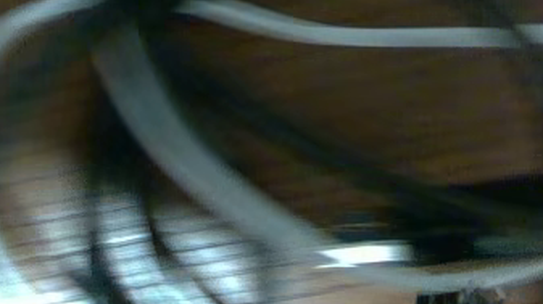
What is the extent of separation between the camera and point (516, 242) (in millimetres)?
122

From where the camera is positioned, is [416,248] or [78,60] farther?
[416,248]

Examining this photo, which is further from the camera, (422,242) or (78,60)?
(422,242)

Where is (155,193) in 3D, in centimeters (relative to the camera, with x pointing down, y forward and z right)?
(0.9, 10.5, -2.4)

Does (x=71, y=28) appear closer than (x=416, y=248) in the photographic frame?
Yes

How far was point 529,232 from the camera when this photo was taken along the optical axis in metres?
0.12

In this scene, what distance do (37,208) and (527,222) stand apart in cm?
10.3

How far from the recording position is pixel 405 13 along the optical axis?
10.5 centimetres

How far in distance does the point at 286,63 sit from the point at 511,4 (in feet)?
0.15

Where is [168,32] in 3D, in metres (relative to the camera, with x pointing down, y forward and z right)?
(-0.023, 0.098, -0.020)

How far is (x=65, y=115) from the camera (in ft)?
0.32

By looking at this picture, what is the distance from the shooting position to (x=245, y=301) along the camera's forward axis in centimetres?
11.5

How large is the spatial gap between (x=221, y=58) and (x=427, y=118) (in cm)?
4.3

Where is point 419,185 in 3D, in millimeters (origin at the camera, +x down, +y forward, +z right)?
(7, 115, 30)

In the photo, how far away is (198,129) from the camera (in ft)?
0.34

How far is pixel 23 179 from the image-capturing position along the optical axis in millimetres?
100

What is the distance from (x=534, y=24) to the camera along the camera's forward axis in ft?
0.36

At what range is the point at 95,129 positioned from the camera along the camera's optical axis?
0.10 meters

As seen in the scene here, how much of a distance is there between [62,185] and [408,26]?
0.07 meters

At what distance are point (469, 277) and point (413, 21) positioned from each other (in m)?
0.06
